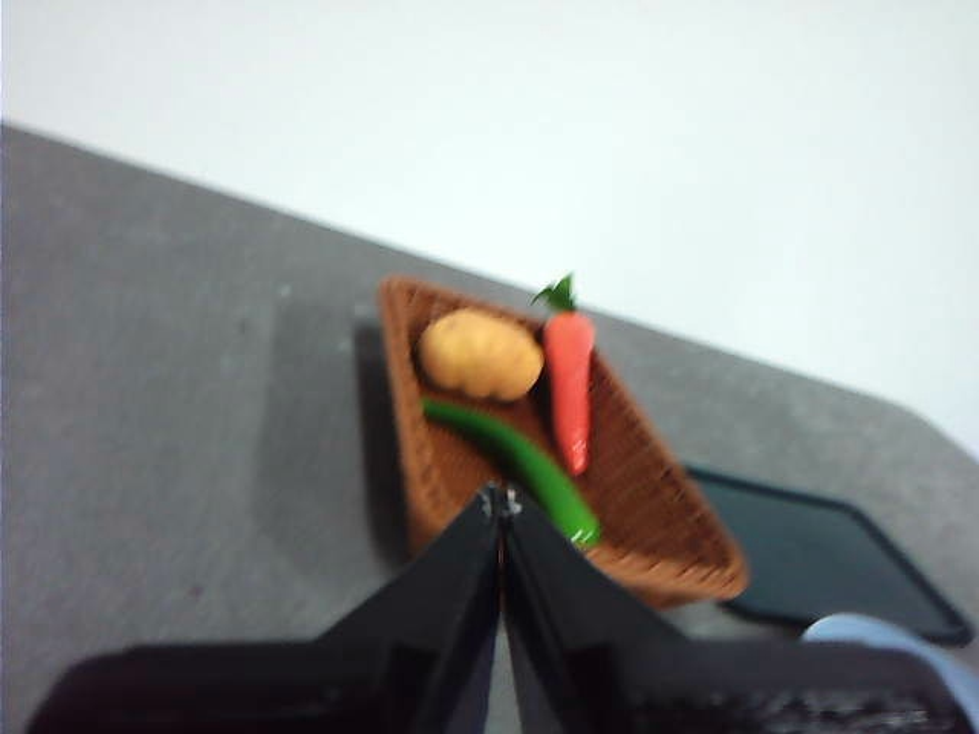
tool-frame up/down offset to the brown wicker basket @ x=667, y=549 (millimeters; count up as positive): -172
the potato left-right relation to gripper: left
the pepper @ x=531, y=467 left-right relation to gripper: right
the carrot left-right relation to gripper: right
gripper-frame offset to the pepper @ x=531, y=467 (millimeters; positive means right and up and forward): [19, -133, 260]
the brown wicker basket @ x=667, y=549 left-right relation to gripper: right
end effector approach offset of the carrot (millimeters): 405
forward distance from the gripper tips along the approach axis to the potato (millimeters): 345
